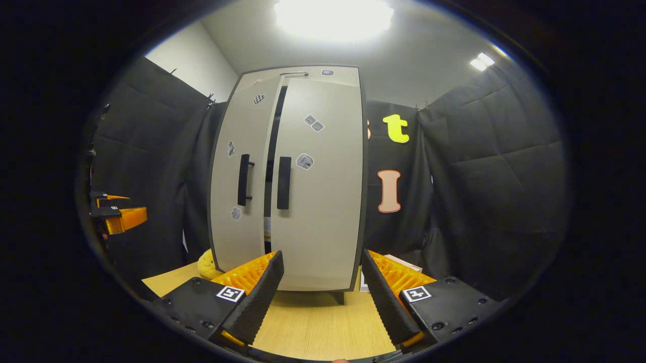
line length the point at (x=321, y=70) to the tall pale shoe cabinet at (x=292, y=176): 0.518 m
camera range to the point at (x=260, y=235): 0.367 m
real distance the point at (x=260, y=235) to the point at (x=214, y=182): 0.268 m
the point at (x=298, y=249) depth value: 0.382 m
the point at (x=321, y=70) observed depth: 0.496 m
